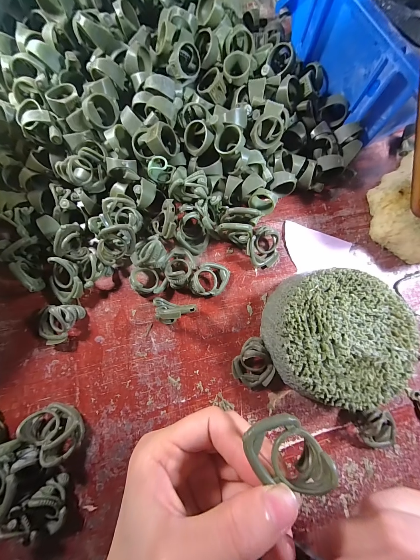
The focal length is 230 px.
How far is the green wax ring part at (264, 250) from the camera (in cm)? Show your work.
Endpoints: (262, 226), (262, 268)
Actual size ≈ 3.9 cm
Size in the image = 268 - 226 = 42 px
Depth = focal length × actual size / size in the image = 230 × 3.9 / 42 = 21.4 cm
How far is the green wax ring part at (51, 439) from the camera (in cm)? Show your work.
Endpoints: (39, 461), (83, 421)
Actual size ≈ 4.7 cm
Size in the image = √((83 - 39)² + (461 - 421)²) = 59 px
Depth = focal length × actual size / size in the image = 230 × 4.7 / 59 = 18.3 cm
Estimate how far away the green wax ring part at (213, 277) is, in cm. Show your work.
Endpoints: (190, 279), (229, 279)
Actual size ≈ 3.5 cm
Size in the image = 229 - 190 = 39 px
Depth = focal length × actual size / size in the image = 230 × 3.5 / 39 = 20.6 cm
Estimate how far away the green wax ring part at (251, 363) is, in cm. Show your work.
Endpoints: (254, 336), (254, 390)
Actual size ≈ 4.5 cm
Size in the image = 390 - 336 = 54 px
Depth = focal length × actual size / size in the image = 230 × 4.5 / 54 = 19.2 cm
